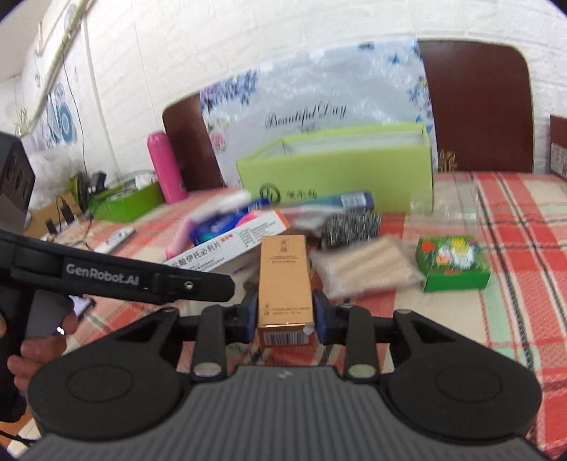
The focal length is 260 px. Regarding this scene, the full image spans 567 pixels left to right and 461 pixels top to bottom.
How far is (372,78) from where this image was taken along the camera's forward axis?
1.252ft

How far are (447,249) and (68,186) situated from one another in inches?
57.90

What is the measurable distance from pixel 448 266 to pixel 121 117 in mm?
966

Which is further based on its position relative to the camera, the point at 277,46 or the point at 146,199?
the point at 146,199

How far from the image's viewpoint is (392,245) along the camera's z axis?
0.224m

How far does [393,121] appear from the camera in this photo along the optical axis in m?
0.406

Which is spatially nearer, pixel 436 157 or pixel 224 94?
pixel 436 157

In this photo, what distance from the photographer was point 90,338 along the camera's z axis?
0.757ft

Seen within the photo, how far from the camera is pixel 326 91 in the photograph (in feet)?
1.403

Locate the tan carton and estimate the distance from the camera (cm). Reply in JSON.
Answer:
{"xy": [284, 280], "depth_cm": 13.5}

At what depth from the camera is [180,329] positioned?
84 millimetres

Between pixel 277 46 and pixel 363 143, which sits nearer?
pixel 363 143

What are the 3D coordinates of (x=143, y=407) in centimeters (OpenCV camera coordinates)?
(-2.9, 3.6, 3.9)

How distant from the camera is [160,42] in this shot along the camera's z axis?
519 mm

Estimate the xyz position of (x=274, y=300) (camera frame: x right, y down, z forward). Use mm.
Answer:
(-5, 34, 125)

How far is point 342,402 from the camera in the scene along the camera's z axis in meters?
0.046

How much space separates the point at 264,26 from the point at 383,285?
525 mm

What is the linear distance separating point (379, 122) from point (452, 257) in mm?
307
